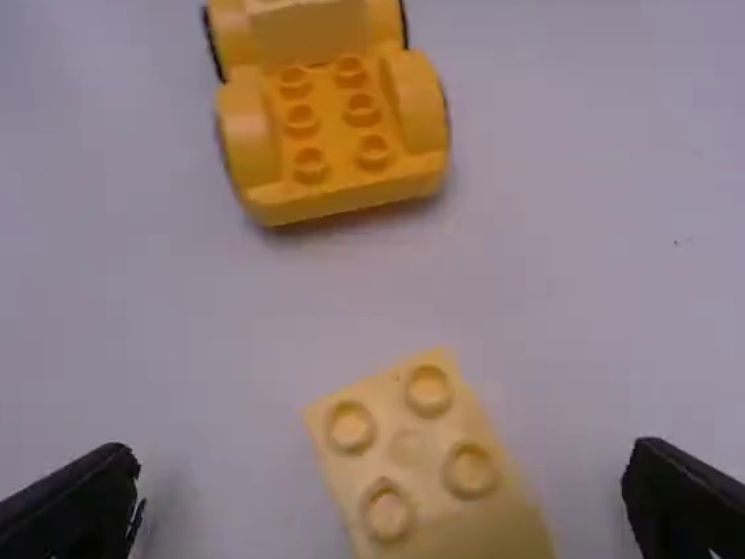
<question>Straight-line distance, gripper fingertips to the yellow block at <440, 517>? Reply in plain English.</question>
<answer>Distance from the claw tips to the yellow block at <440, 517> is estimated at 1.3 centimeters.</answer>
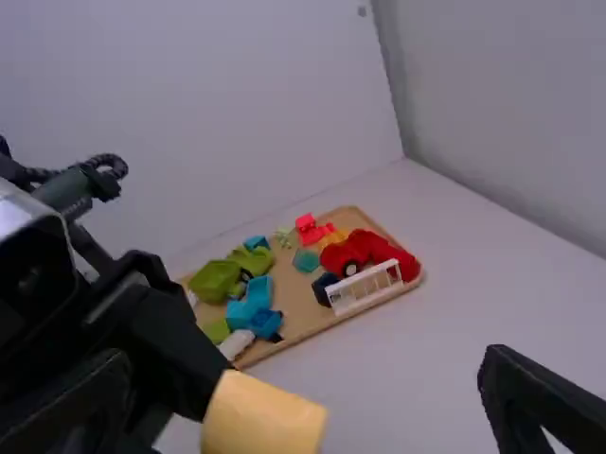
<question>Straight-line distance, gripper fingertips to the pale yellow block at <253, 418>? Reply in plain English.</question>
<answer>Distance from the claw tips to the pale yellow block at <253, 418> is estimated at 2.9 centimeters.</answer>
